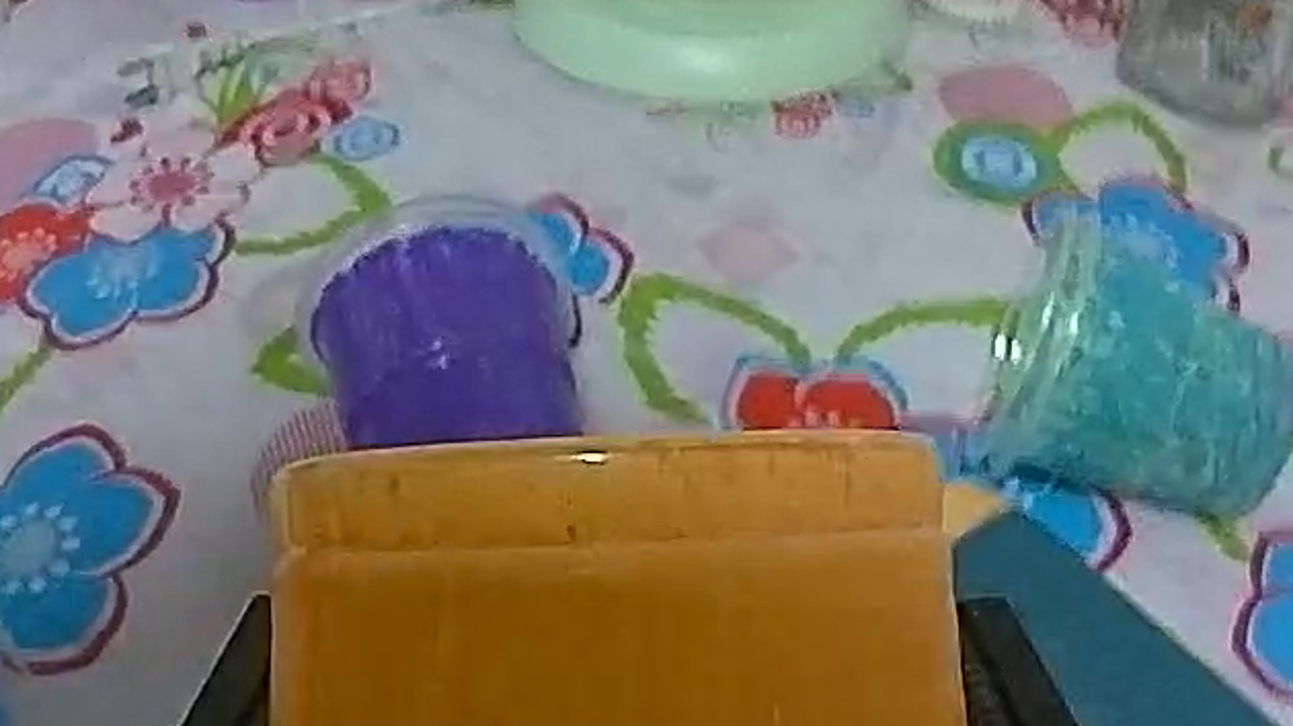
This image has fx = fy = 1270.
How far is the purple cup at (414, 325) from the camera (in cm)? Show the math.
Real span ≈ 6.9 cm
Opposite edges: (306, 331), (568, 317)
Span in the image = √((568 - 306)² + (331 - 317)²) = 262 px
Distance = focal length × real span / span in the image = 1270 × 6.9 / 262 = 33.4 cm
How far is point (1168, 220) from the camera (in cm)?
44.1
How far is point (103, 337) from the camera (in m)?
0.40
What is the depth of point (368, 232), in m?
0.44
